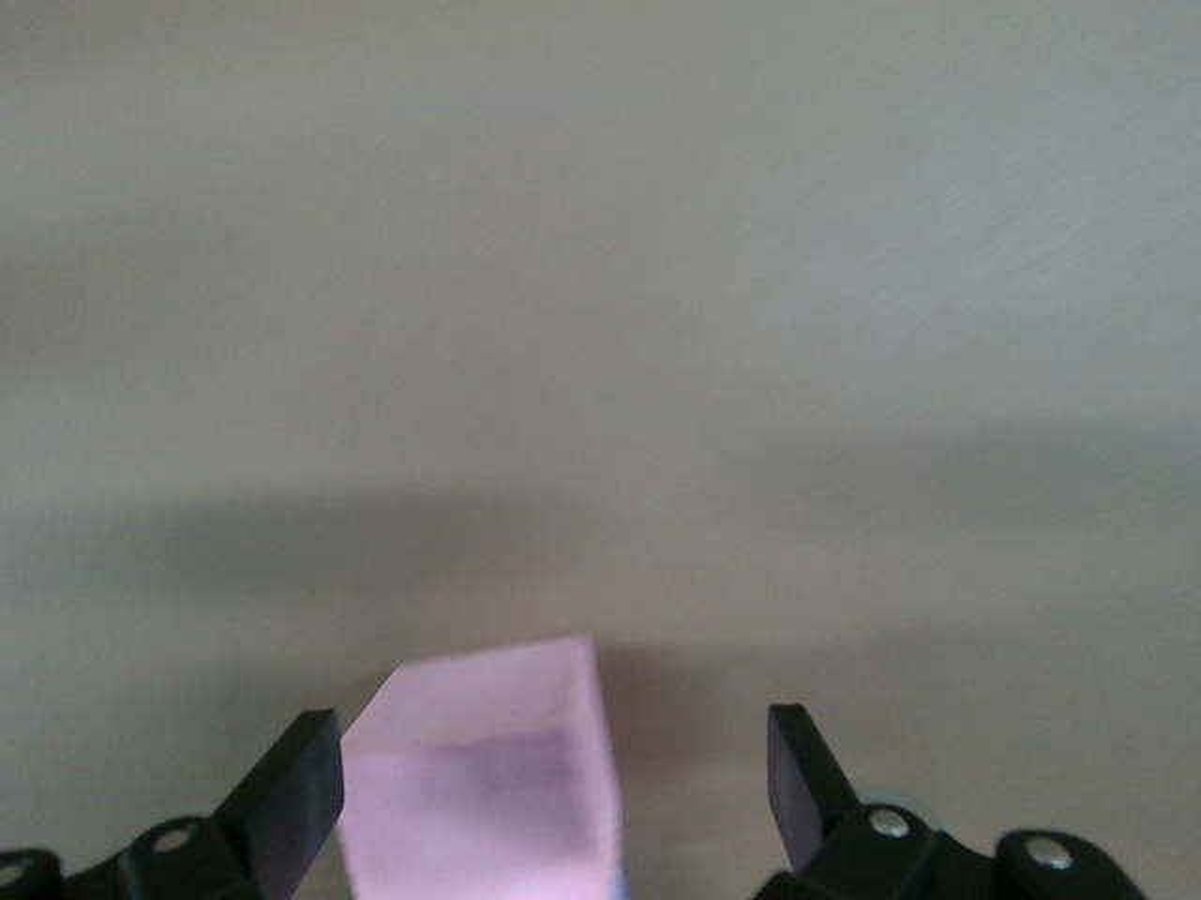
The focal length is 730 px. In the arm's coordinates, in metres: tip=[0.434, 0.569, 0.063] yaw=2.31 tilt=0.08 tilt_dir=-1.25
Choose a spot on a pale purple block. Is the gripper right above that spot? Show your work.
Pale purple block: at (479, 769)
Going straight down, the gripper lands at: (557, 717)
Gap right in the image: about -0.015 m
Gap up in the image: about -0.008 m
Image right, in the arm's axes = (cos(yaw), sin(yaw)) = (cos(2.31), sin(2.31)) = (-0.674, 0.739)
Image up, in the arm's axes = (-sin(yaw), cos(yaw)) = (-0.739, -0.674)
Move = gap right * image right + gap up * image up = -0.015 * (-0.674, 0.739) + (-0.008) * (-0.739, -0.674) = (0.016, -0.006) m
New position = tip + move = (0.434, 0.569) + (0.016, -0.006) = (0.450, 0.563) m
Length of the move = sqrt(0.016^2 + (-0.006)^2) = 0.017 m
Lined up (within 0.02 m)? 0.017 < 0.02, so yes
